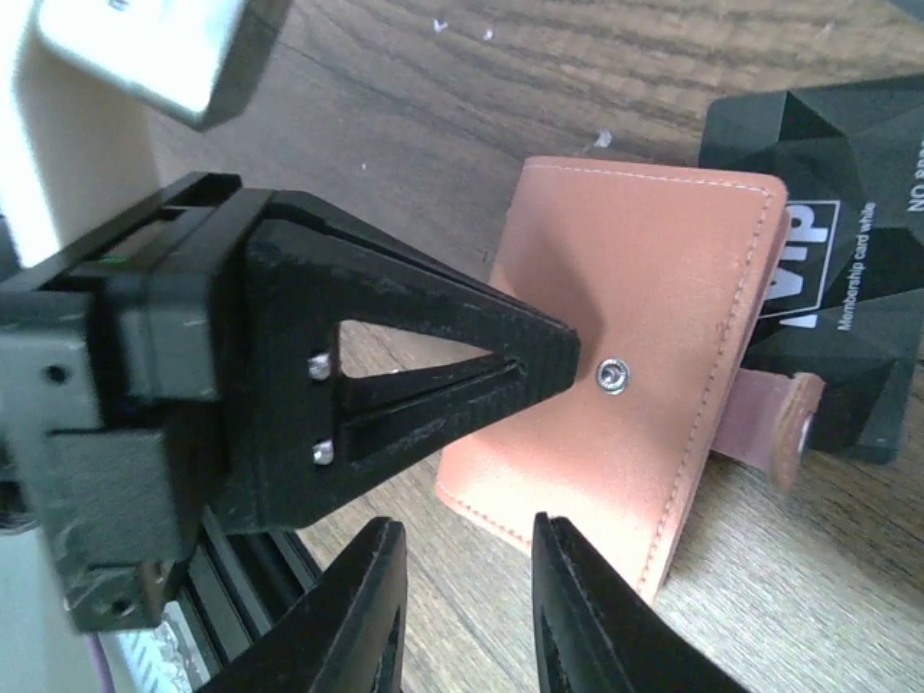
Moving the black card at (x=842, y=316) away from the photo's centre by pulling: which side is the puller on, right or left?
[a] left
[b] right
[b] right
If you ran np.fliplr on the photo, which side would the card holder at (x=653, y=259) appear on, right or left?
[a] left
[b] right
[a] left
